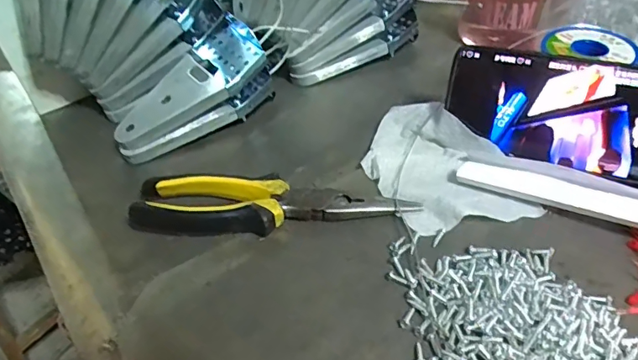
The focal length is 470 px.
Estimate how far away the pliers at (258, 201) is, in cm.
31.8
